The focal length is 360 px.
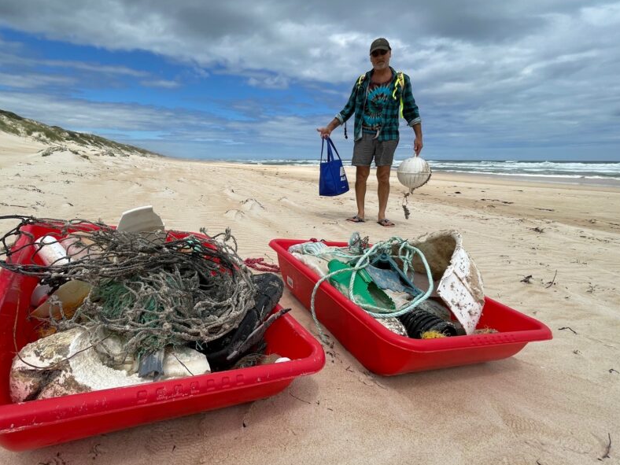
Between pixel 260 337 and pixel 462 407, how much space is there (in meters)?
1.06

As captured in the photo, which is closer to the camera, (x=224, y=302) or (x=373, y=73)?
(x=224, y=302)

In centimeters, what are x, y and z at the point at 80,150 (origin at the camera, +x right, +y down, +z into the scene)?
(-1222, -435, 1804)

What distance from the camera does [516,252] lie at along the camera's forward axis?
4971mm

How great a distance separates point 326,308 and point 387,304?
1.24ft

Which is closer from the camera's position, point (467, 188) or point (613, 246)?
point (613, 246)

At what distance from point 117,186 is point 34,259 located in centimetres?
579

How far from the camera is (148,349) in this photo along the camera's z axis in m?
1.45

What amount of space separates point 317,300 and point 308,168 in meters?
25.9

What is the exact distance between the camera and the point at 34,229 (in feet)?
8.55

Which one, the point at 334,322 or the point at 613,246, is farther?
the point at 613,246

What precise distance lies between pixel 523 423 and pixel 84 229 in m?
2.50

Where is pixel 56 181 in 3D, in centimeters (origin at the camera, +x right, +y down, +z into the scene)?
(-526, -106, 698)

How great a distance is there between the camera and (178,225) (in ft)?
15.2

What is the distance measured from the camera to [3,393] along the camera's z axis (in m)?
1.26

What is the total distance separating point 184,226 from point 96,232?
8.71 ft

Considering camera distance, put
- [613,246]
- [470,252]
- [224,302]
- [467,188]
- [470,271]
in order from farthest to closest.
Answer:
[467,188], [613,246], [470,252], [470,271], [224,302]

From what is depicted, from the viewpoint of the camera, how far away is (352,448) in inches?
60.8

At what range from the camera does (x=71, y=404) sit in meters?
1.04

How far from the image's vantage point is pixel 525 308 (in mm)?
3230

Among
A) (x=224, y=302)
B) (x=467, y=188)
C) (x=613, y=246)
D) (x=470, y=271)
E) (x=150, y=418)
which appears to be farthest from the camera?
(x=467, y=188)

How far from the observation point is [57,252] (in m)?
2.16

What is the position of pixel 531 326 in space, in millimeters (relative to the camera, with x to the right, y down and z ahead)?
(1208, 516, 2116)
